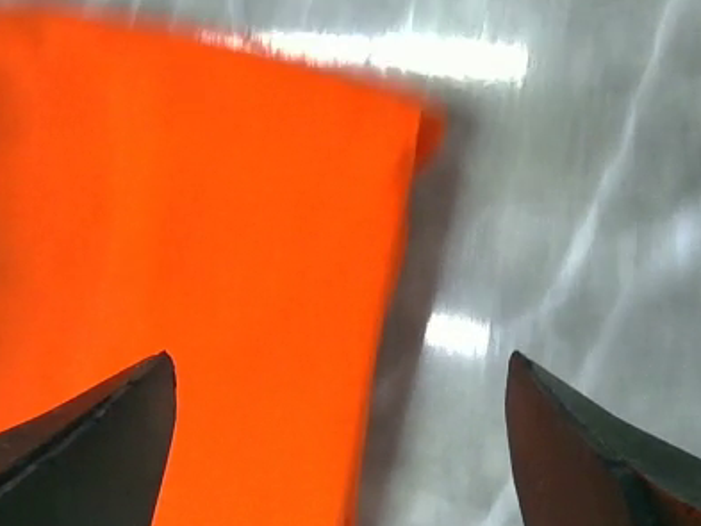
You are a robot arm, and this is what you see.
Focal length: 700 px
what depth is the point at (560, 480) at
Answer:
The camera is 0.104 m from the point at (560, 480).
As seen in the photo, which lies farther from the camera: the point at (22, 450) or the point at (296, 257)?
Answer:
The point at (296, 257) is the farther one.
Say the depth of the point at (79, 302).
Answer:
The depth is 0.289 m.
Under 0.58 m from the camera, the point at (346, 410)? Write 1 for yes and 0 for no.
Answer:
1
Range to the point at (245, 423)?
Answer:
Around 0.264 m.
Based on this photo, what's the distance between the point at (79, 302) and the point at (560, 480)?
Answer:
About 0.235 m.
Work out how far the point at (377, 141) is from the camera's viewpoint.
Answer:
Its depth is about 0.222 m.
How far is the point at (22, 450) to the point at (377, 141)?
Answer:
approx 0.153 m
